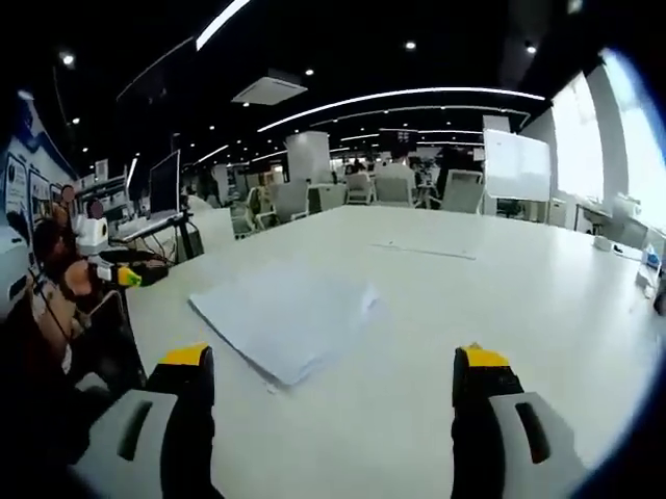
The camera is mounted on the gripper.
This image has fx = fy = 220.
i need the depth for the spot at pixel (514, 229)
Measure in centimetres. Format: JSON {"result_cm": 61.7}
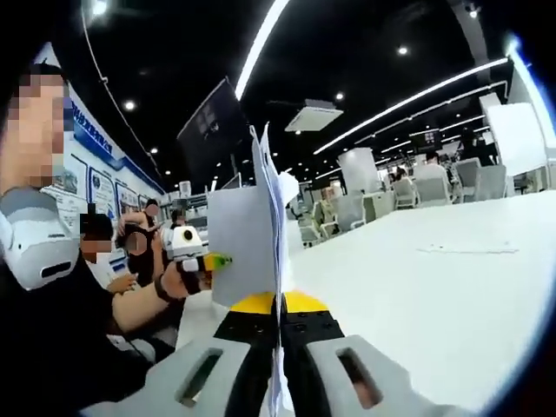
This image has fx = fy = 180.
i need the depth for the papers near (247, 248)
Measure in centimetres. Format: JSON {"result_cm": 27.8}
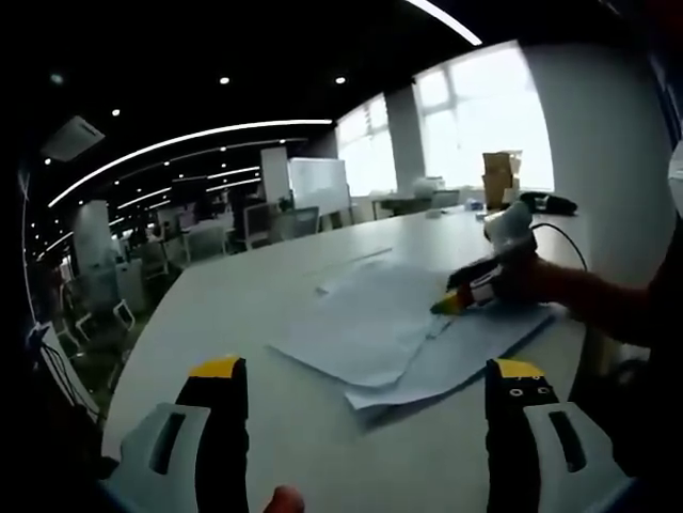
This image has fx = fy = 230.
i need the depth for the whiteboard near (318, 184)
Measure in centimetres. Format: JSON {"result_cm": 221.1}
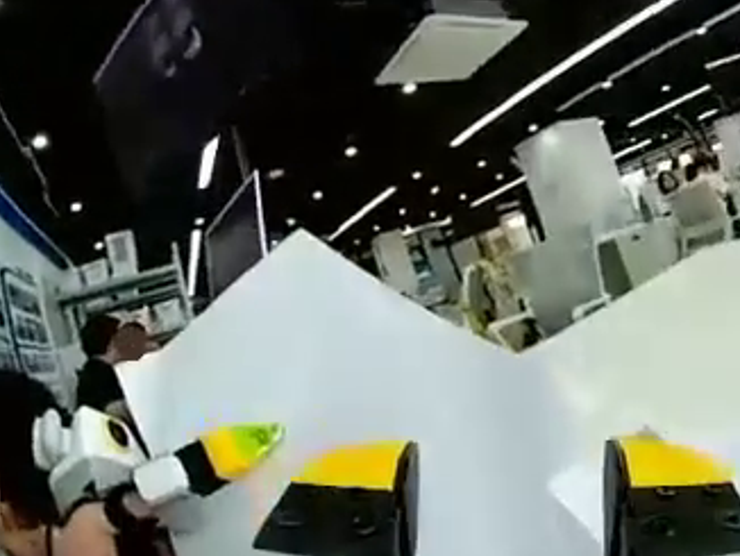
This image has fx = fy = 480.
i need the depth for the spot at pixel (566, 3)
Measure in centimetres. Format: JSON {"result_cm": 325.9}
